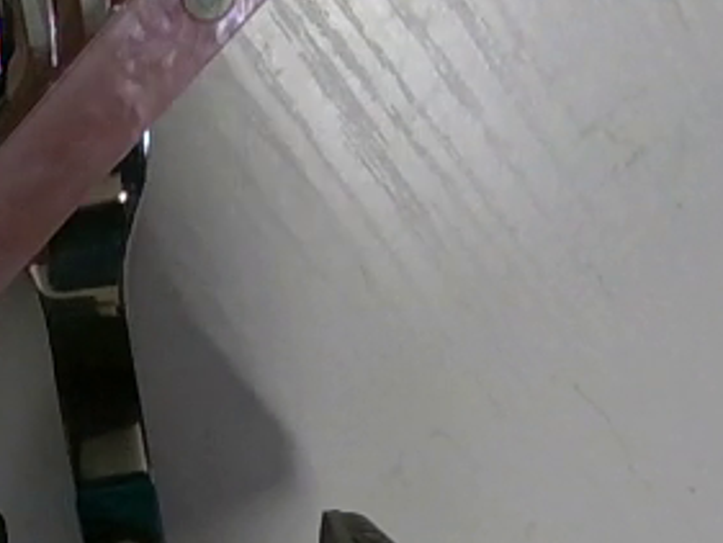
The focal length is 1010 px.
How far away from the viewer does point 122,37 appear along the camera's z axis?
122mm

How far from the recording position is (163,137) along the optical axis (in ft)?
0.450

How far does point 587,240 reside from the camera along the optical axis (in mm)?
163

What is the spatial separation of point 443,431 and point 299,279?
0.125ft

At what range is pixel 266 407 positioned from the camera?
0.157 m

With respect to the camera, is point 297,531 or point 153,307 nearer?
point 153,307

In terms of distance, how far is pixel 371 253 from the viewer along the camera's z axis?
0.153m

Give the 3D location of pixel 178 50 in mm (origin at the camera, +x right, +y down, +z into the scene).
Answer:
(-22, -26, 123)

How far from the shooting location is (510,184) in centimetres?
15.5

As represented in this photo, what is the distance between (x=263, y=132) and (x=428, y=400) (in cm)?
5.2

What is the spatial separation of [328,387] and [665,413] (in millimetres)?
61

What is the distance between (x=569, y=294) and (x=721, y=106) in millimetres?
34

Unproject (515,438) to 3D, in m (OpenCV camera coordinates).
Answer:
(0.026, 0.028, 0.173)

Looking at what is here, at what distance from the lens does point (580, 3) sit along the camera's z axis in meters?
0.149

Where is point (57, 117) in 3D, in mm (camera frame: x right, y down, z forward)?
(-37, -19, 123)

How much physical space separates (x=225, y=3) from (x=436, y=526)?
0.097m

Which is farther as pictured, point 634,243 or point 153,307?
point 634,243

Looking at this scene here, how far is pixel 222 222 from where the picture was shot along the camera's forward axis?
0.144 meters

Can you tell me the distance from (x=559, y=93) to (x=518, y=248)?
0.075 feet

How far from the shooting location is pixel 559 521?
0.183 metres

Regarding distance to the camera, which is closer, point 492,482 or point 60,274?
point 60,274
